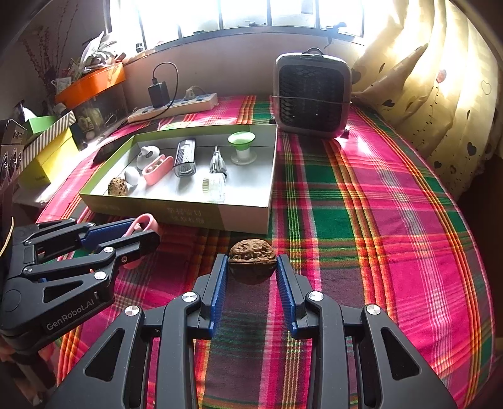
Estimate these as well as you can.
Q: I'm about to grab the walnut at pixel (252, 259). How wide is it in centimeters?
A: 2.8cm.
Q: Taking depth into account, what's the distance between the walnut at pixel (252, 259) and the plaid cloth at pixel (364, 220) in centimeters?
A: 12.6cm.
Q: What depth would a depth sensor at the camera report for the plaid cloth in centimeters?
A: 16.6cm.
